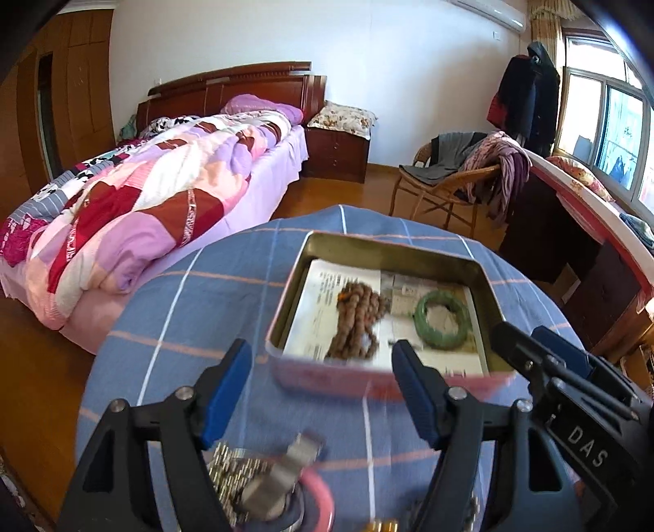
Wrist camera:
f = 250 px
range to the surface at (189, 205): 51 cm
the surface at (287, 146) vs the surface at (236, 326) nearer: the surface at (236, 326)
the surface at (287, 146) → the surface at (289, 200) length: 41 cm
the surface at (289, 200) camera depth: 168 cm
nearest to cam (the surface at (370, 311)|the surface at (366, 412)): the surface at (366, 412)
